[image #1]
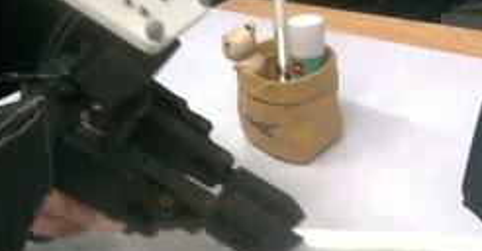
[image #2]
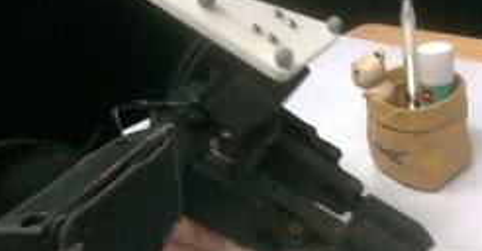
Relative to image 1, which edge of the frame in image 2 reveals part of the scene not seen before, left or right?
left
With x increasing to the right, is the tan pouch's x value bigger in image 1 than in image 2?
no
